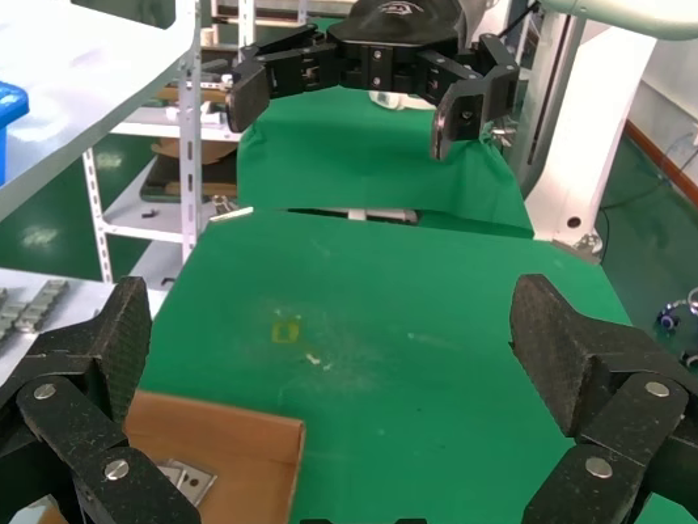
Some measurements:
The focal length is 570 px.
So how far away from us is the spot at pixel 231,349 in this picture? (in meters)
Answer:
Around 0.646 m
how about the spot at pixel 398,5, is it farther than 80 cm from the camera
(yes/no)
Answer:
No
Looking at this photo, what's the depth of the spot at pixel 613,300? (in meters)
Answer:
Around 0.811 m
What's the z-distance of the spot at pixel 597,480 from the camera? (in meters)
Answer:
Around 0.087 m
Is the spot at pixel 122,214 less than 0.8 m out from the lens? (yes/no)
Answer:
No
